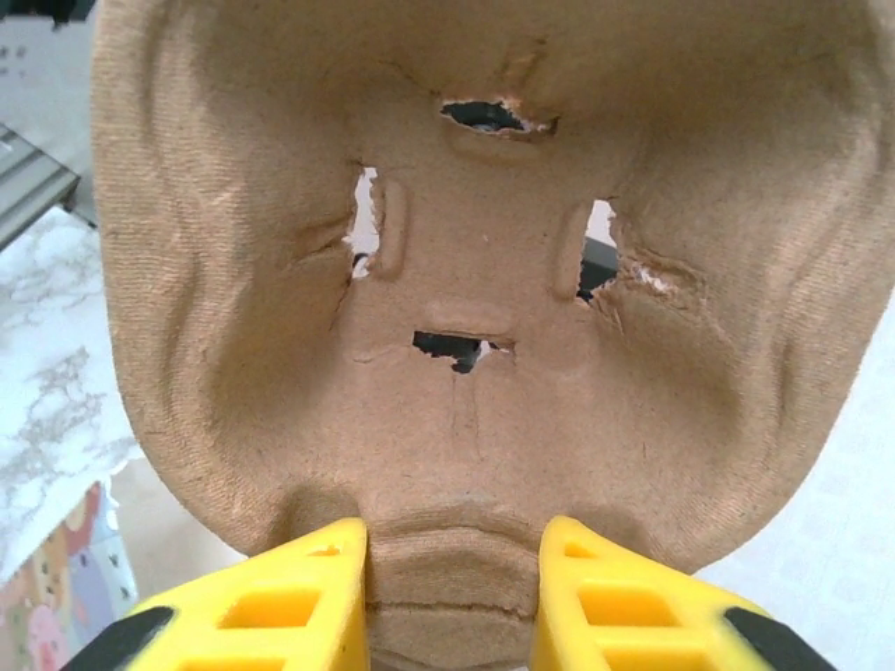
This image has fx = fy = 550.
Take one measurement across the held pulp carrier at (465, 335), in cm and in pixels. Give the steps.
Physical span ≈ 10.6 cm
Endpoints: (112, 335), (871, 335)
Span in the image = 871 − 112 = 759 px
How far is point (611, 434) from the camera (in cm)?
10.6
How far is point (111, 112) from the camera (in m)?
0.07
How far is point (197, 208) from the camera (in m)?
0.07
